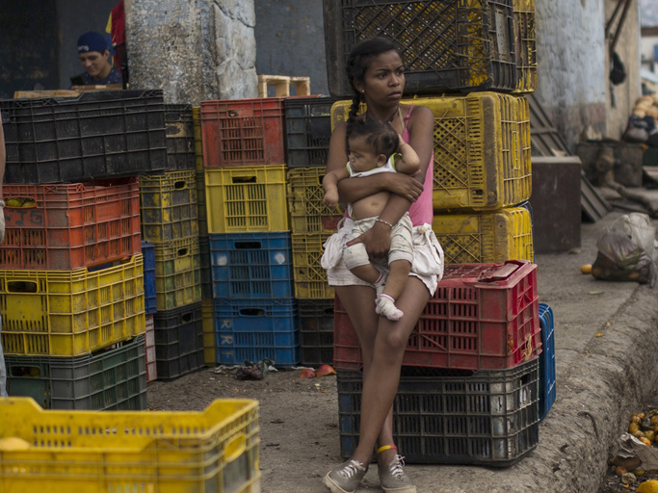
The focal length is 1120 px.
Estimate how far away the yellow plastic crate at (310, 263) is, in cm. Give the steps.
Edge pixels: (311, 233), (314, 299)
Actual span: about 39.4 cm
Span in pixels = sqrt((314 - 311)^2 + (299 - 233)^2) = 66 px
Depth = focal length * actual span / span in pixels = 1120 * 39.4 / 66 = 668.6 cm
